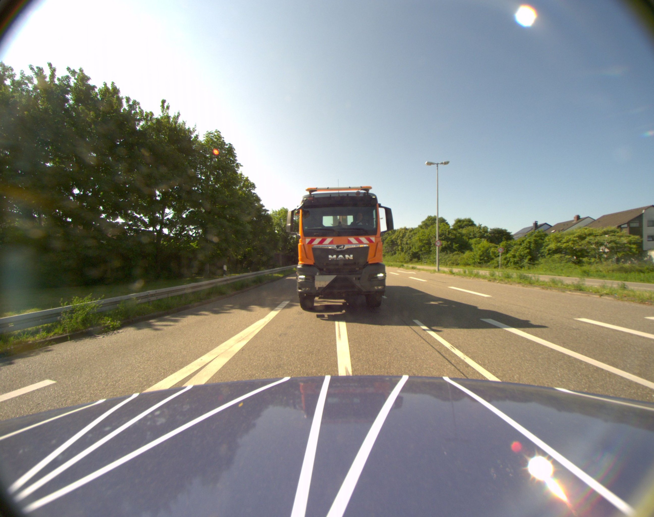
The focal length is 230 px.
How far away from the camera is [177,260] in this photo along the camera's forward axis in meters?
20.2

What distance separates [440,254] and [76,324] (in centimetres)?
5194

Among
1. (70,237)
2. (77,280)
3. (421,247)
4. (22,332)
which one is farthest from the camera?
(421,247)

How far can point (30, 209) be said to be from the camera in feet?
33.6

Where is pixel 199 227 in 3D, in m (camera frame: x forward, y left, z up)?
(15.72, 8.78, 2.30)

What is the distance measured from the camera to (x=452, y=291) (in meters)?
10.7

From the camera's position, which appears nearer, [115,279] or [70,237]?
[70,237]

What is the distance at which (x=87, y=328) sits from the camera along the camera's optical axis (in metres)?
5.49

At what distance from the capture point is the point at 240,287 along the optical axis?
11.6m

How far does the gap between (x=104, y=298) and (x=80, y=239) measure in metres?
4.69

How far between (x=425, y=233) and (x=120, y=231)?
5448 cm

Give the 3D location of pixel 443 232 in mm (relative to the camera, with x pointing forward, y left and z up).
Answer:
(48416, -24318, 6016)

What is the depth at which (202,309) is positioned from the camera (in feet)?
27.7

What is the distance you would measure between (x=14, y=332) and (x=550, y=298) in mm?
15006

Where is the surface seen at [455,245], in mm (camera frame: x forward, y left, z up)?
(46419, -25625, 3108)

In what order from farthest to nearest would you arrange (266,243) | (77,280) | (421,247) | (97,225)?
(421,247) > (266,243) > (77,280) > (97,225)

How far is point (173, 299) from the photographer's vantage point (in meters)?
7.82

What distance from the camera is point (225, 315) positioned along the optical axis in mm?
7402

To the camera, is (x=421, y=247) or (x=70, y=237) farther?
(x=421, y=247)

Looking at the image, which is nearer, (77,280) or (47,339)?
(47,339)

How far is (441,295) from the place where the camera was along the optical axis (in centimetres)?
962

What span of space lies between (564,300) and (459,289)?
3620 millimetres

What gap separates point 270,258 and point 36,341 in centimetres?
2721
